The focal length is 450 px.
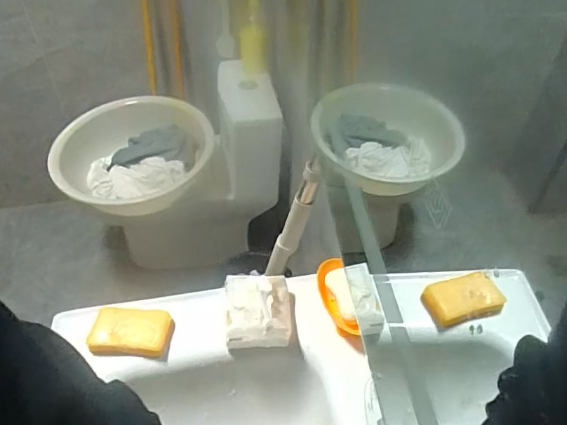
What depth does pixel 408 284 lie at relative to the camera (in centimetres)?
70.2

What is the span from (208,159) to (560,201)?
1.387m

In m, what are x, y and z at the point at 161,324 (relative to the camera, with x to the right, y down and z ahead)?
(-0.174, 0.159, 0.643)

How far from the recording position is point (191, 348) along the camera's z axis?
637 millimetres

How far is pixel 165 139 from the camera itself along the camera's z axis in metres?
1.477

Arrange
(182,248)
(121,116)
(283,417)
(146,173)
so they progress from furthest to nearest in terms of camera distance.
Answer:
(182,248) → (121,116) → (146,173) → (283,417)

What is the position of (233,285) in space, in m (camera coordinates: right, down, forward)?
(-0.074, 0.107, 0.665)

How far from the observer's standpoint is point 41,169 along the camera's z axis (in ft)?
5.842

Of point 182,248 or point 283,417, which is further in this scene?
point 182,248

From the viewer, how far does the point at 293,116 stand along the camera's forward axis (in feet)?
5.261

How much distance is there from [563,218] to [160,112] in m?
1.570

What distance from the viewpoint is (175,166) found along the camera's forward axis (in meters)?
1.337

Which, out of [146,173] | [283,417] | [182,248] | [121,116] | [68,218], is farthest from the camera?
[68,218]

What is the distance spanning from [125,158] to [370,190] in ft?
2.509

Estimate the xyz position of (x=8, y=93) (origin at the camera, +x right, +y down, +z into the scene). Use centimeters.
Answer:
(-94.7, -41.0, 156.2)

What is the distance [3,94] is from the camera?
5.127ft

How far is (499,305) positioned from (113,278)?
1402 millimetres

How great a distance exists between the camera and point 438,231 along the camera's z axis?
1.762 meters

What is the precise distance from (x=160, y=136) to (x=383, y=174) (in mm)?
726

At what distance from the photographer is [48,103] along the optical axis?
160.1cm

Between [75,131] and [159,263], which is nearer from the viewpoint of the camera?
[75,131]

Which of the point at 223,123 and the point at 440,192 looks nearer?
the point at 223,123

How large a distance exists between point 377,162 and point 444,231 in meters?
0.576
